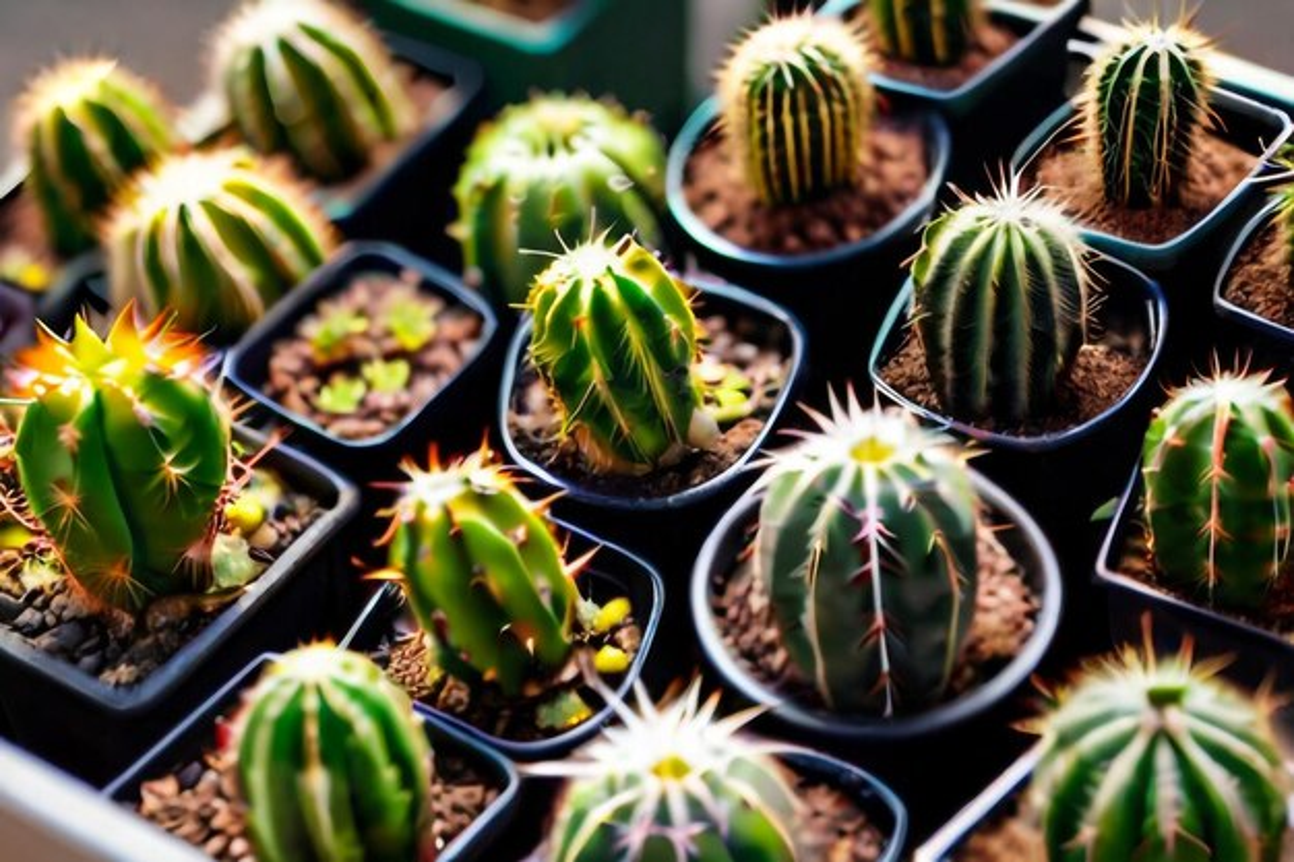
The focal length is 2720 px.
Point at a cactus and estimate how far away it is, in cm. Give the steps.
Location: (871, 557)
Opposite edges: (850, 395), (883, 714)
Size in the image = sqrt((883 - 850)**2 + (714 - 395)**2) = 321 px
Actual size ~ 6.4 cm
Distance from the camera = focal length * actual size / size in the image = 2720 * 6.4 / 321 = 54.2 cm
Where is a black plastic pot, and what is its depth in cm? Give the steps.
Location: (594, 588)
Opposite edges: (346, 645), (660, 608)
Size in the image = sqrt((660 - 346)**2 + (645 - 608)**2) = 316 px
Actual size ~ 7.0 cm
Distance from the camera = focal length * actual size / size in the image = 2720 * 7.0 / 316 = 60.3 cm
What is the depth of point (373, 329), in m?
0.682
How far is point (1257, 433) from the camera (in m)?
0.545
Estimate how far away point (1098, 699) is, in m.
0.500
